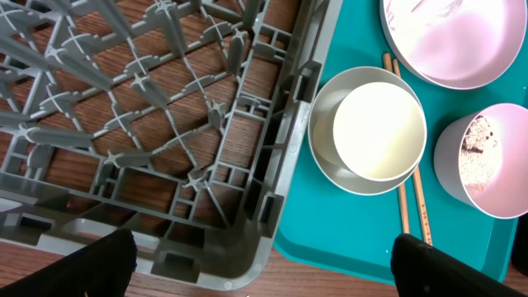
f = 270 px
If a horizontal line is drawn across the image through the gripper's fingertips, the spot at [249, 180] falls above it.
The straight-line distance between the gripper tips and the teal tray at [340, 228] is 8.6in.
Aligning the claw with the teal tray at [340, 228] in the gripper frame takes 3.2in right and 5.2in down.
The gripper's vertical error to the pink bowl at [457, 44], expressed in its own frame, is 1.8in up.
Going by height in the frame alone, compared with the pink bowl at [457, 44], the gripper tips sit lower.
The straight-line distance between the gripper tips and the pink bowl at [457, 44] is 13.9in.
